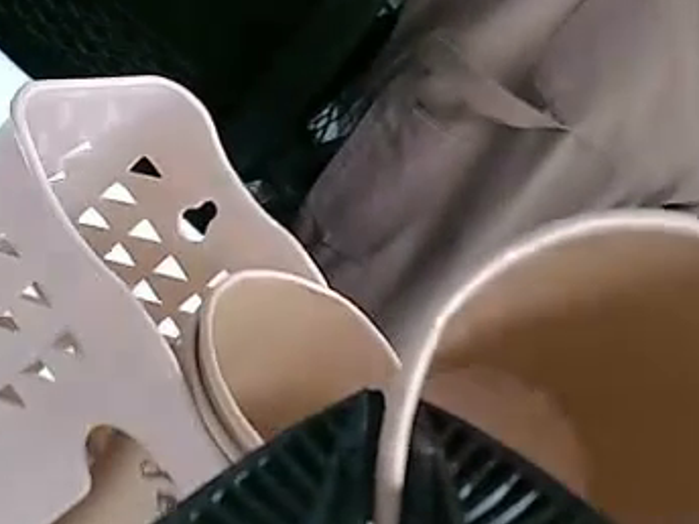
- the beige basket at x=13, y=307 depth from viewpoint: 0.267 metres
- distance camera to the point at x=496, y=488: 0.110 metres
- distance from camera to the point at x=364, y=370: 0.291 metres
- the point at x=232, y=267 vs the point at x=3, y=218 nearer: the point at x=3, y=218
- depth at the point at x=248, y=3: 0.620 metres
- point-to-point distance the point at x=3, y=218–the beige basket at x=13, y=307: 0.027 metres
- the point at x=3, y=439 depth: 0.292 metres
- the point at x=19, y=159 camera depth: 0.246 metres
